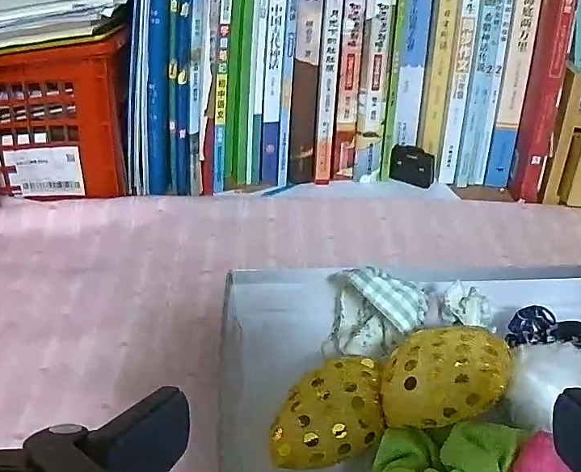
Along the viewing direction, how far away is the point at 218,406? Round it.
~31 centimeters
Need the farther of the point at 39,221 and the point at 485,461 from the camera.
The point at 39,221
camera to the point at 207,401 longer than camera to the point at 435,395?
Yes
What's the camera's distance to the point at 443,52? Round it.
~50 centimeters
